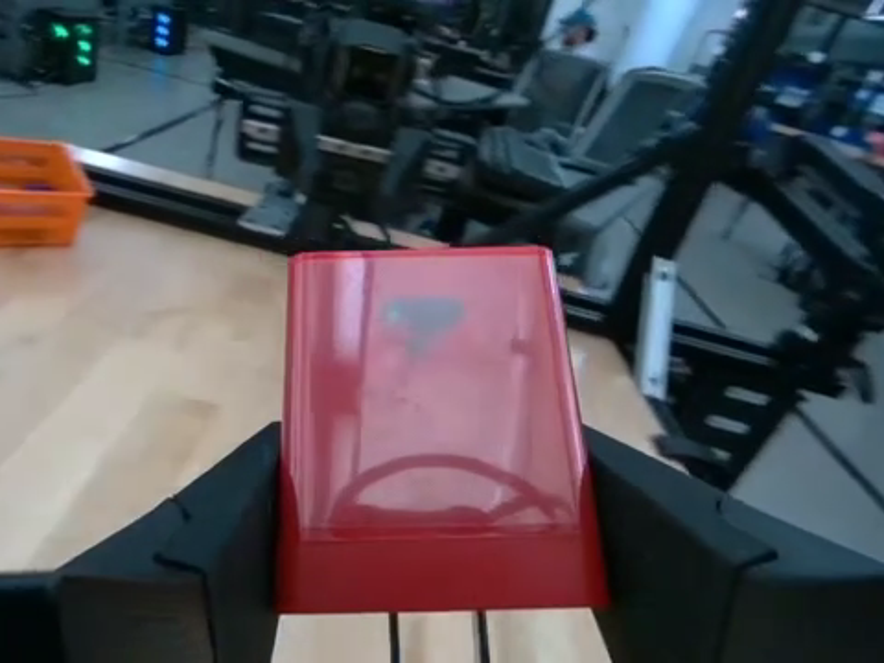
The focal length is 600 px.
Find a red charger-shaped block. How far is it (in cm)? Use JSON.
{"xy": [441, 522], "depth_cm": 8.2}
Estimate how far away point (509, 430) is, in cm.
8.7
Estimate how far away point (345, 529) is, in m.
0.081
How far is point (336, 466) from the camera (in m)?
0.085
